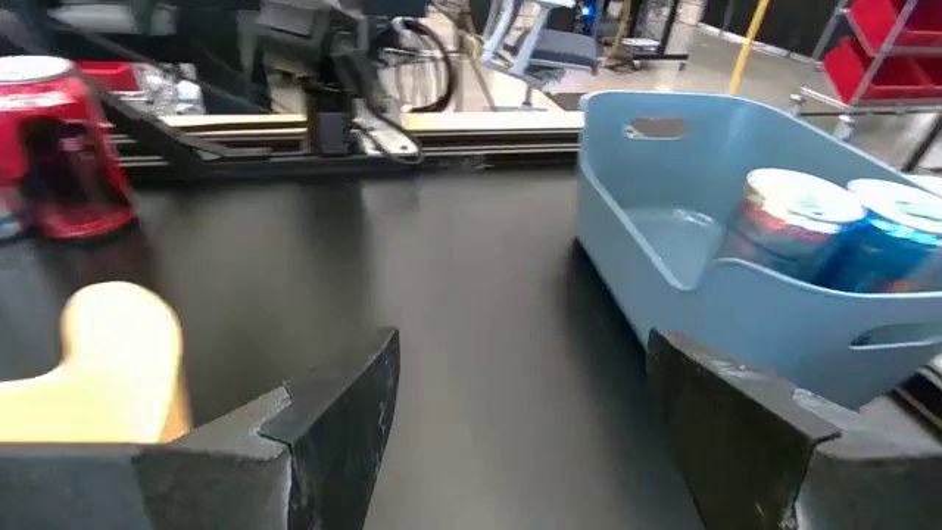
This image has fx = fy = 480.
### Suppose the blue can located at (880,264) gets packed so it sits right over the red soda can located at (56,152). In the photo, does the blue can located at (880,264) move right or left?
Left.

### If this photo were flipped top-to-bottom, would the blue can located at (880,264) appear to the right or left of the red soda can located at (56,152)?
Right.

### Should someone behind the camera, looking the same way, grab the blue bin located at (663,178) with their left or right hand to avoid reaching across their body?
Right.

